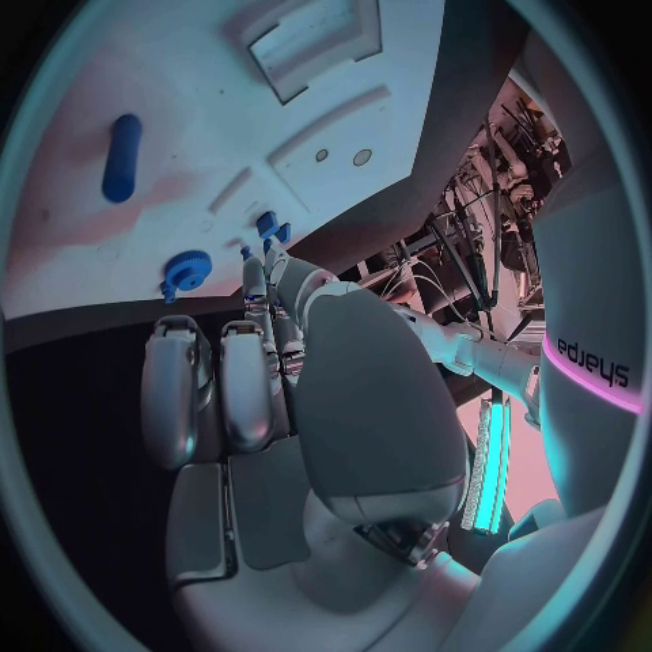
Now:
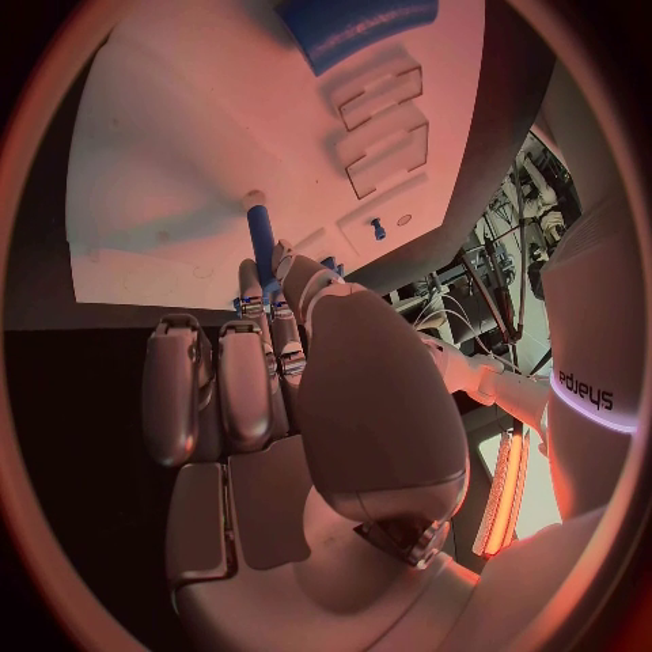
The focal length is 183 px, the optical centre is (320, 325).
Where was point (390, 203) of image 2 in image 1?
[339, 125]
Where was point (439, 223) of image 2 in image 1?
[407, 173]
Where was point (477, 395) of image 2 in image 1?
[454, 366]
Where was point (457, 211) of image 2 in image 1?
[428, 158]
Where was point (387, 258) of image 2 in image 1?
[347, 218]
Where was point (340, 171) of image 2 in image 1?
[256, 74]
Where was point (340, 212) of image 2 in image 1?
[268, 141]
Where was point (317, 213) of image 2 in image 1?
[234, 145]
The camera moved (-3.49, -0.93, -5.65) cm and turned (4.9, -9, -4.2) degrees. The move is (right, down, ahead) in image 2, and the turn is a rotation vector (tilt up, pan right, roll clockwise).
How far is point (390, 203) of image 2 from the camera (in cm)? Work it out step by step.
In image 1: (339, 125)
Lens distortion: too large to triangulate
Depth ≈ 18.2 cm
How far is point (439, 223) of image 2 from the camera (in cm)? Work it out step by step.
In image 1: (407, 173)
Lens distortion: too large to triangulate
Depth ≈ 27.3 cm
